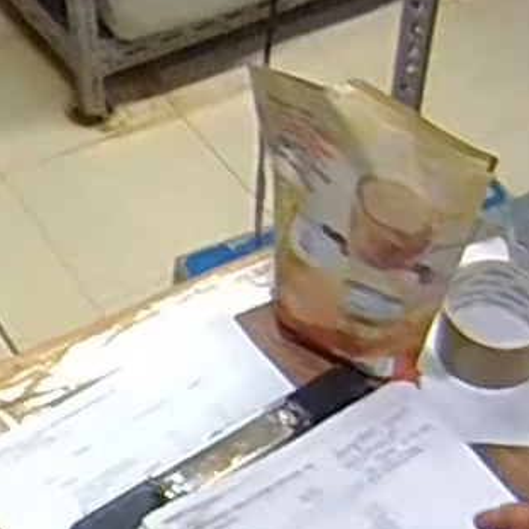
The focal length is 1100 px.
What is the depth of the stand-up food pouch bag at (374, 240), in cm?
72.1
